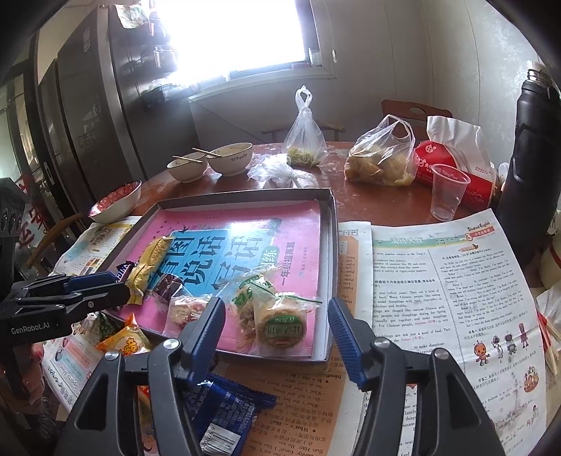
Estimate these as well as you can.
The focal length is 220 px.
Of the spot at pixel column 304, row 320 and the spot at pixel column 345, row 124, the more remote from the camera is the spot at pixel column 345, row 124.
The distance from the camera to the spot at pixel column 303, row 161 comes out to 457mm.
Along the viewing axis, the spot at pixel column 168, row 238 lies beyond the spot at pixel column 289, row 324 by 139mm.
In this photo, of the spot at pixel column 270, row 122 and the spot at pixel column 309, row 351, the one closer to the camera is the spot at pixel column 309, row 351.
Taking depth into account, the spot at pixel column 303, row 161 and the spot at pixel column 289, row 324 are 407mm apart.
